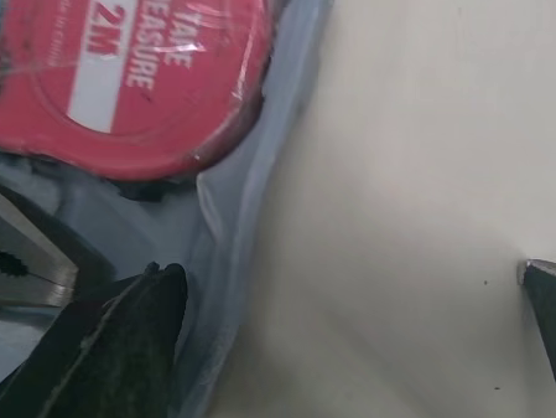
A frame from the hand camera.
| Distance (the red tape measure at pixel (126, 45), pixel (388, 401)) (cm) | 9 |
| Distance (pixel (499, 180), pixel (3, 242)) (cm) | 10 |
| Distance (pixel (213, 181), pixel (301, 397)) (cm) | 5 |
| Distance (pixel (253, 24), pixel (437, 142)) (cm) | 5 |
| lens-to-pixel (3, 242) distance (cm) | 10 |
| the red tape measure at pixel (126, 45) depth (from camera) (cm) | 9 |
